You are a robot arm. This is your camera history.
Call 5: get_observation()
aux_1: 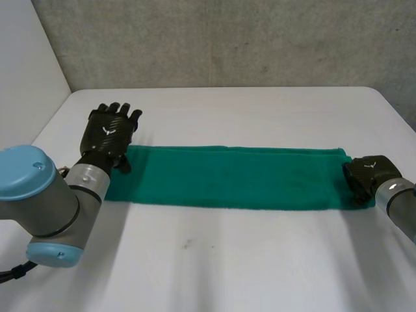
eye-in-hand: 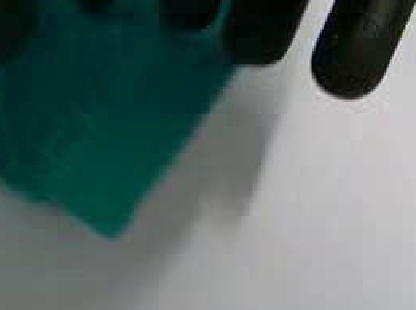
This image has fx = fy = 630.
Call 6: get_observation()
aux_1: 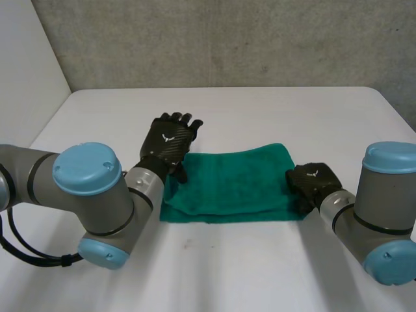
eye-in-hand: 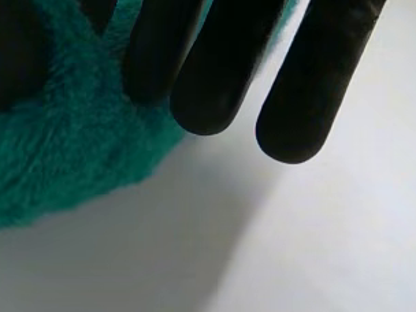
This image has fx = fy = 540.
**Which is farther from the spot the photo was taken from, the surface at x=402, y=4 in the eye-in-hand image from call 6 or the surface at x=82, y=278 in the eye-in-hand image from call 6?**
surface at x=402, y=4 in the eye-in-hand image from call 6

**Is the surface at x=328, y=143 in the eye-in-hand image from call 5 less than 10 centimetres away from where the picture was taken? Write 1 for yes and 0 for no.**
0

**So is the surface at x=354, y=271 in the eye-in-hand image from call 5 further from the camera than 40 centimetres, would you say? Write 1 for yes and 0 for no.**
0

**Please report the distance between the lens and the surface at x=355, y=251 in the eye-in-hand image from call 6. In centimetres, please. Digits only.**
32.6

